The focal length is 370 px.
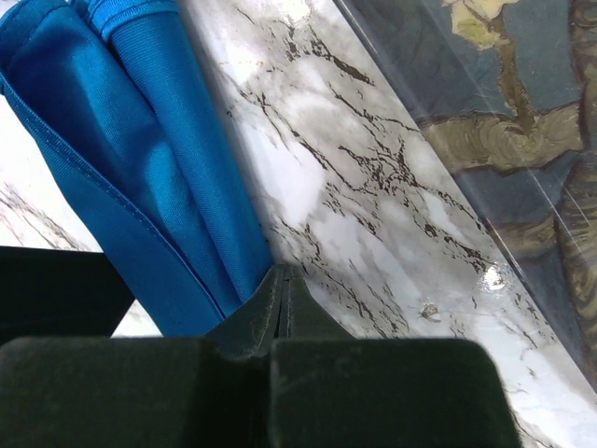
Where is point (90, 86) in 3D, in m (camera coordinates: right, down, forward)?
(-0.074, -0.049, 0.128)

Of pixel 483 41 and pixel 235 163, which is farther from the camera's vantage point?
pixel 235 163

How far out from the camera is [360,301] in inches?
5.66

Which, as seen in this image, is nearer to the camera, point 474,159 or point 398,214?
point 474,159

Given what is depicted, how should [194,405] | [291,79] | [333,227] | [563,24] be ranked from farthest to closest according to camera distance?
[333,227] → [291,79] → [563,24] → [194,405]

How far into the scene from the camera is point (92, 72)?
4.93 inches

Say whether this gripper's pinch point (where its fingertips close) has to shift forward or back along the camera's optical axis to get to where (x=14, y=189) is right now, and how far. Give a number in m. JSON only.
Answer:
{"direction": "forward", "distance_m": 0.071}

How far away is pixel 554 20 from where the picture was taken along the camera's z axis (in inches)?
2.94

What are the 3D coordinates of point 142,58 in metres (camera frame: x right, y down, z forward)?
(-0.051, -0.054, 0.116)

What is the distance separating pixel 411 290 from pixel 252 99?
86 mm

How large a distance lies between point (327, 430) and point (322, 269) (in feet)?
0.378

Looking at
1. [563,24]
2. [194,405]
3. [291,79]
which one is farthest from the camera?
[291,79]

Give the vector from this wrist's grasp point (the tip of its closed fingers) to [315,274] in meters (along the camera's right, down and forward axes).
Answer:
(0.012, 0.000, -0.002)

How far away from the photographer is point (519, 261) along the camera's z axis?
0.289 ft

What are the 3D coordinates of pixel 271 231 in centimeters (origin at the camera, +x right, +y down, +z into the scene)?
(-1.2, 0.2, 14.6)

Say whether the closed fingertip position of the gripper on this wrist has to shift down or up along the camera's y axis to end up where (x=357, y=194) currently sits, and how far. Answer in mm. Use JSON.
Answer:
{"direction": "up", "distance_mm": 30}

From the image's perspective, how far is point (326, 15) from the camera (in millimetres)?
98

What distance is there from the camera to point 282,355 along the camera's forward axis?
3.3 centimetres

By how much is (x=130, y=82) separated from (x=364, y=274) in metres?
0.108

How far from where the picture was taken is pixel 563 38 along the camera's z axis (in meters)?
0.075

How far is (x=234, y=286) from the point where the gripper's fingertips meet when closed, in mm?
22

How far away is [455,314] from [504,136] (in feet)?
0.214

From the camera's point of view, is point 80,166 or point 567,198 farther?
point 80,166

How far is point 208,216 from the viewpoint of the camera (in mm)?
136

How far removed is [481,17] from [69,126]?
14.0 cm

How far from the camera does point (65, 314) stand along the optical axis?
0.134m

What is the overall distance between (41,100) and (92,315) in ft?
0.277
